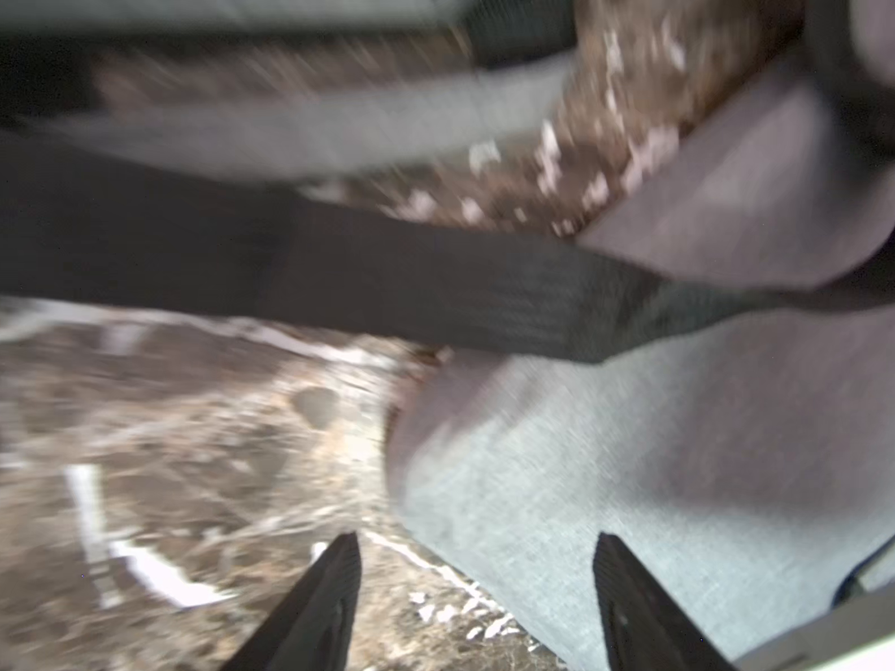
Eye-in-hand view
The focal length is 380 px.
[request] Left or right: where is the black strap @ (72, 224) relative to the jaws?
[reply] left
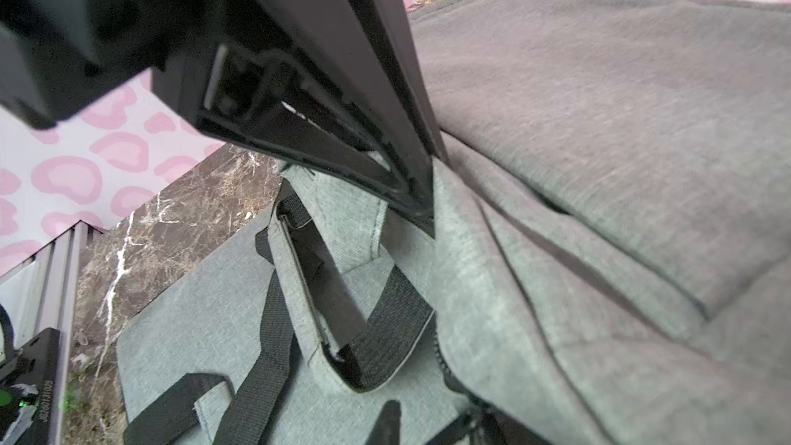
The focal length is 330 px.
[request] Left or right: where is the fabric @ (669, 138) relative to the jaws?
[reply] right
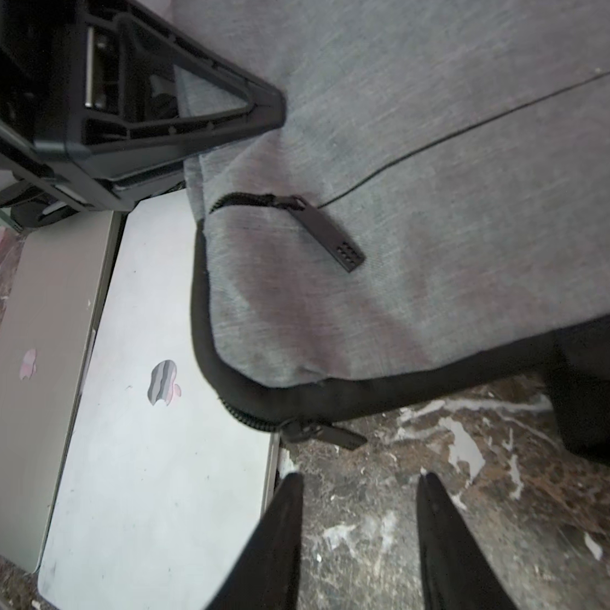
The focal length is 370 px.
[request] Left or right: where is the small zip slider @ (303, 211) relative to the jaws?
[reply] left
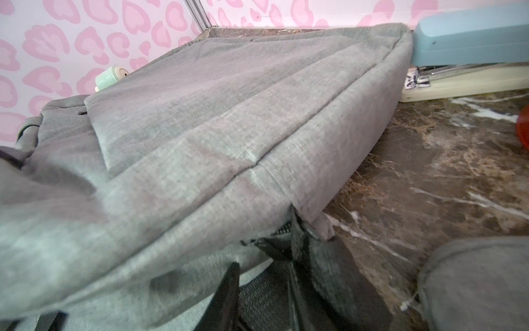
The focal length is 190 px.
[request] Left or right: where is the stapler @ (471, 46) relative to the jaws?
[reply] right
